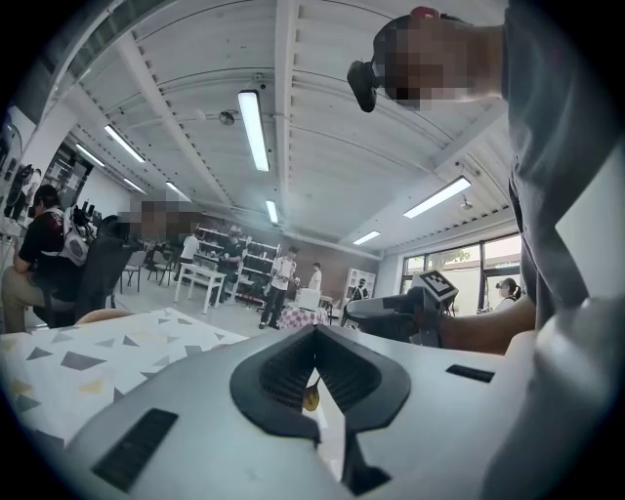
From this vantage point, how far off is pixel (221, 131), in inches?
Around 66.8 in.
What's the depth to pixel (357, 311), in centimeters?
Around 21.7 cm.
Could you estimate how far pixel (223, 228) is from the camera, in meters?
Around 4.339 m.
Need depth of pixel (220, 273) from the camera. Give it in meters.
Around 2.772 m.
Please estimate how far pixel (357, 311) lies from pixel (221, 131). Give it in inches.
Around 113.6 in.
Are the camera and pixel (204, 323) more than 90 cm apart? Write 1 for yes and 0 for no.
0
